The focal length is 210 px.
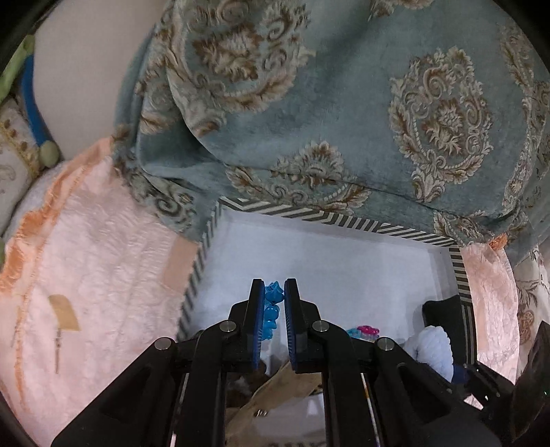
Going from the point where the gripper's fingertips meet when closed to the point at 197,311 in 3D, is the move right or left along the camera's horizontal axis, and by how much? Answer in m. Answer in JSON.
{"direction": "left", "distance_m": 0.068}

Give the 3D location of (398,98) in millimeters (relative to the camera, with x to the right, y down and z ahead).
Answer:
(153, -164, 191)

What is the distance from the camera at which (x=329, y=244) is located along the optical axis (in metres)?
0.23

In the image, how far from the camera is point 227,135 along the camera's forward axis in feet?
0.76

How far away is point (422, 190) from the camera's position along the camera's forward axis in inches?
9.71

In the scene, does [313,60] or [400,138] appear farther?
[400,138]

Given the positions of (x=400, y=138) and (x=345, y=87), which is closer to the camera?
(x=345, y=87)

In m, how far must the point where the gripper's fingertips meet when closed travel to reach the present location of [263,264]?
0.08

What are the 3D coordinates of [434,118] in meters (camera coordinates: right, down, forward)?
(0.216, -0.152, 0.195)

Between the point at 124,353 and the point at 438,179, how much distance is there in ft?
1.45

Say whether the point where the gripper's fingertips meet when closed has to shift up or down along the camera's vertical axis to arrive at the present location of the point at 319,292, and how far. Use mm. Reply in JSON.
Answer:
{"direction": "down", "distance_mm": 27}

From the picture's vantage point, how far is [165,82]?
6.77 inches

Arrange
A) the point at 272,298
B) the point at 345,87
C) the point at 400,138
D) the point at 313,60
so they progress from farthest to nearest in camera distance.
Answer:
1. the point at 400,138
2. the point at 345,87
3. the point at 313,60
4. the point at 272,298

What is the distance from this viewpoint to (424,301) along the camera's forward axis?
207 millimetres

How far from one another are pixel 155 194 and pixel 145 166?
4.4cm

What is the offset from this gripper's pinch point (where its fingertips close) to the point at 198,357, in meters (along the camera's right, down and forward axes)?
(-0.025, 0.007, -0.073)

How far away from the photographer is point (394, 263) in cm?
23.1

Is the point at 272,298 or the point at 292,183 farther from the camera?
the point at 292,183

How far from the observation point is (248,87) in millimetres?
206

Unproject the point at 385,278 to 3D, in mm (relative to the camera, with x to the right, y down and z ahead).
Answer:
(129, 56, 219)

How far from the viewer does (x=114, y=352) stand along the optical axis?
0.14 metres

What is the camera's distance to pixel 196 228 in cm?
22.2

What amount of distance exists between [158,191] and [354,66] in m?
0.28

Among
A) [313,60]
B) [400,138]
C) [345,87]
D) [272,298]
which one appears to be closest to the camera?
[272,298]

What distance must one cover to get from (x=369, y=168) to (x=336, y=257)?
0.392 feet

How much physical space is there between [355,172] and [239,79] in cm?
18.3

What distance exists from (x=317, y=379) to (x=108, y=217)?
0.991 ft
